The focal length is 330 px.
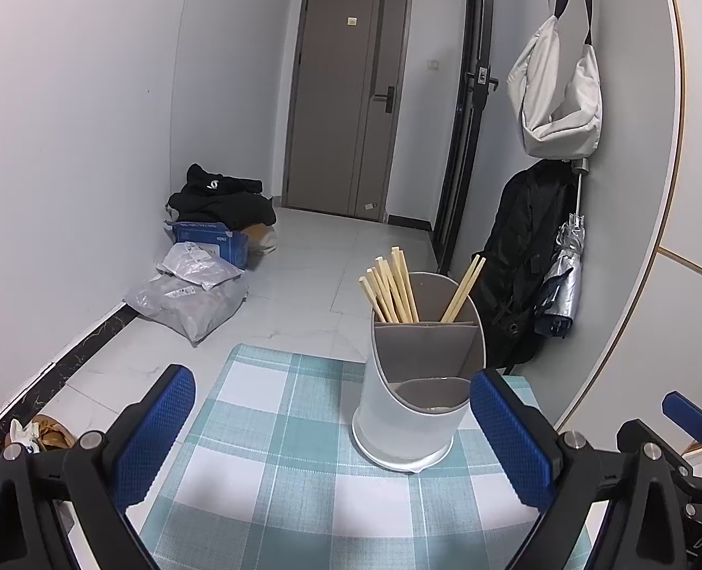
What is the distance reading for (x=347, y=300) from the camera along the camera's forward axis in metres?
1.478

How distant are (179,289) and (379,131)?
1951 millimetres

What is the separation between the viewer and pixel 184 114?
1.168 meters

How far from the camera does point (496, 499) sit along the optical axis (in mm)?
273

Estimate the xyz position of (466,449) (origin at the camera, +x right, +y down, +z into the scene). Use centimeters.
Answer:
(13.9, 19.3, 33.8)

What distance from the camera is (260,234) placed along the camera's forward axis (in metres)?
1.477

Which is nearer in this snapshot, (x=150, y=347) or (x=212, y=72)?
(x=150, y=347)

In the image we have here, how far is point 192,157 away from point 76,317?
92.0 centimetres

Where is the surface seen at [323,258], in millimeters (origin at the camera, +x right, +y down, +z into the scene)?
(-154, -150, 1862)

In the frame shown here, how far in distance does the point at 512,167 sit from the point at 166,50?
1335 millimetres

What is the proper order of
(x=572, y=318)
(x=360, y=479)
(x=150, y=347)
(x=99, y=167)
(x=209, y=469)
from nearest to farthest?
(x=209, y=469) < (x=360, y=479) < (x=572, y=318) < (x=99, y=167) < (x=150, y=347)

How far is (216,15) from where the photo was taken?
3.582ft

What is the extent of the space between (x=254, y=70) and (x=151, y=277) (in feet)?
4.792

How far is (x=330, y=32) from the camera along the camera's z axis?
202.4 cm

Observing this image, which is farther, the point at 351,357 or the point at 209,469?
the point at 351,357

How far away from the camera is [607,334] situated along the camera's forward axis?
418 mm

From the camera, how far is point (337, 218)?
265.7cm
